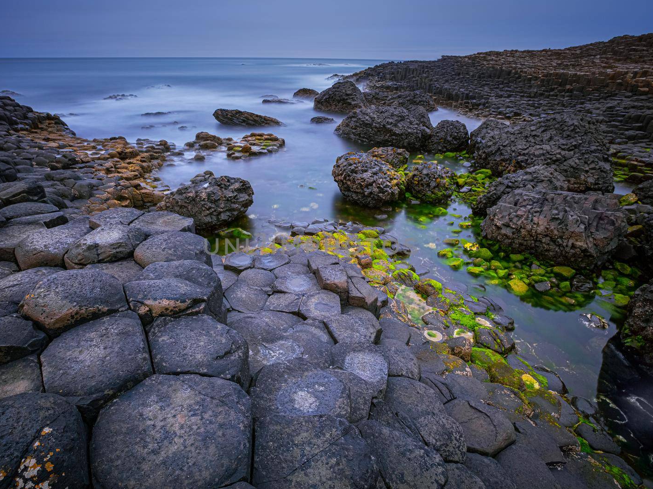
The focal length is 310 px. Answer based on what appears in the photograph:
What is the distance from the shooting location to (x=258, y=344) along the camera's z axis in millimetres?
2757

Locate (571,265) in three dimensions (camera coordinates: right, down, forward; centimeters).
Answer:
(438, 39, 591)

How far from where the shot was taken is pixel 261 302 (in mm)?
3717

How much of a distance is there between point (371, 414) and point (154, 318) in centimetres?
169

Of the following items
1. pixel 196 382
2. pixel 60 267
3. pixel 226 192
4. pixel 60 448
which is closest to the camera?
pixel 60 448

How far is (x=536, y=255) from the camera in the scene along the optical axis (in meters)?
6.19

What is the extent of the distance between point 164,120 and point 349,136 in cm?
1177

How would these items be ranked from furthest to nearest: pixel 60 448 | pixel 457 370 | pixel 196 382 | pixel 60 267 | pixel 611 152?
1. pixel 611 152
2. pixel 457 370
3. pixel 60 267
4. pixel 196 382
5. pixel 60 448

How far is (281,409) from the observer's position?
1.97 m

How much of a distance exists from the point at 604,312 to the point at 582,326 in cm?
61

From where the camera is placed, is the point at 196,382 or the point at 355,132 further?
the point at 355,132

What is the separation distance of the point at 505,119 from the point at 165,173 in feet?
63.2

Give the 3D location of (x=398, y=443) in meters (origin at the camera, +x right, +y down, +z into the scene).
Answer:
(0.43, 1.21, 1.93)

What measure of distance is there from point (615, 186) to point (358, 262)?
31.8 feet

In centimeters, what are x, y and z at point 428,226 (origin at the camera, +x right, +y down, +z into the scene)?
(241, -44, 762)

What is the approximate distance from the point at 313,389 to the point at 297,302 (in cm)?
158

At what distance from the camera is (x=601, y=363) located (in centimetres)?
422

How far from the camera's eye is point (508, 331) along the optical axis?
15.1 ft

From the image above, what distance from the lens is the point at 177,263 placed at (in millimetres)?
2665

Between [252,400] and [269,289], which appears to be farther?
[269,289]

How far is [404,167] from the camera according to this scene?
1070 cm

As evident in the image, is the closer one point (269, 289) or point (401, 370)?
point (401, 370)

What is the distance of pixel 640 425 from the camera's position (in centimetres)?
345
